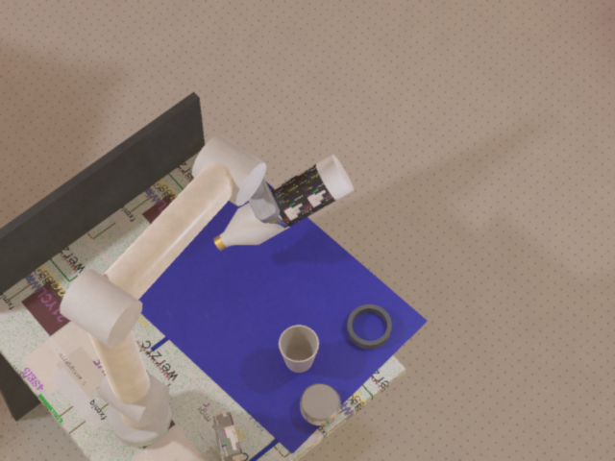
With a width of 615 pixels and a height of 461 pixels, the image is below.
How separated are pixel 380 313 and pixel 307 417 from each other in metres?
0.29

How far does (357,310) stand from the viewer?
3594mm

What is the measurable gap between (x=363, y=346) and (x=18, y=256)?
762 millimetres

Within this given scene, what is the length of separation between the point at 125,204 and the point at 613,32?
1.69 meters

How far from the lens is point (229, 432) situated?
3.31 metres

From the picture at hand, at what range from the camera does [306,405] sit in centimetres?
348.6

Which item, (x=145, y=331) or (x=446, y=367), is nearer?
(x=145, y=331)

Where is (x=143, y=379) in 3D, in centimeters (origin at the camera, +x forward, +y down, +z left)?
(326.4, 29.2, 32.1)

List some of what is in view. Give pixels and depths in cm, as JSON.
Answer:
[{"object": "cup", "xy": [299, 348], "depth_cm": 357.7}]

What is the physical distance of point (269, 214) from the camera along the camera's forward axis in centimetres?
336.3

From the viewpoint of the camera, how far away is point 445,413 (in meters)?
4.21

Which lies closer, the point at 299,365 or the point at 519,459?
the point at 299,365

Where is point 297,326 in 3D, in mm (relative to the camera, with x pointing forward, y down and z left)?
(3506, 201, 21)

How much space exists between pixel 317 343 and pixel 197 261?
14.27 inches

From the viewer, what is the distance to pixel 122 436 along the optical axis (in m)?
3.46

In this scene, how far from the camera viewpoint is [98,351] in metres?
3.07

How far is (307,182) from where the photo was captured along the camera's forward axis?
347.1 centimetres
